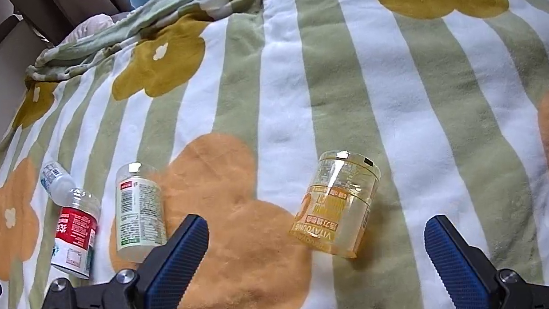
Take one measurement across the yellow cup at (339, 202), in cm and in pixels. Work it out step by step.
Real size ≈ 5.6 cm
Endpoints: (306, 191), (369, 213)
Size in pixels = sqrt((369 - 306)^2 + (213 - 191)^2) = 67 px
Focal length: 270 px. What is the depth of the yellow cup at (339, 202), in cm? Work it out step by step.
Distance from the camera = focal length * real size / size in pixels = 270 * 5.6 / 67 = 22.6 cm
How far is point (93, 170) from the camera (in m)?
0.364
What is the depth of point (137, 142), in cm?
37.6
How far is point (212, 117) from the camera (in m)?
0.373
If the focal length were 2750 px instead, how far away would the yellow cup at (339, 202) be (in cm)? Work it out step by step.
Distance from the camera = focal length * real size / size in pixels = 2750 * 5.6 / 67 = 229.9 cm
